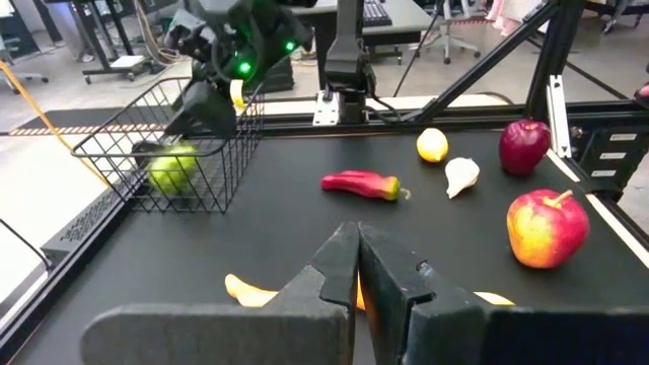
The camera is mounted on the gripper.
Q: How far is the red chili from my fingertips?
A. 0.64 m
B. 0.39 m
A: B
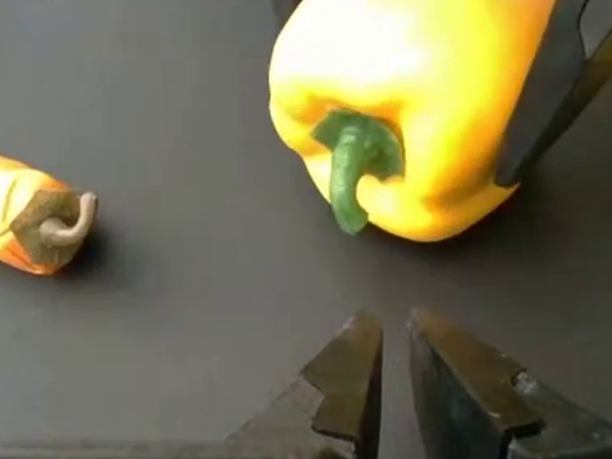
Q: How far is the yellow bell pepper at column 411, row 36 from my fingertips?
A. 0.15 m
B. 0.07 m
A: B
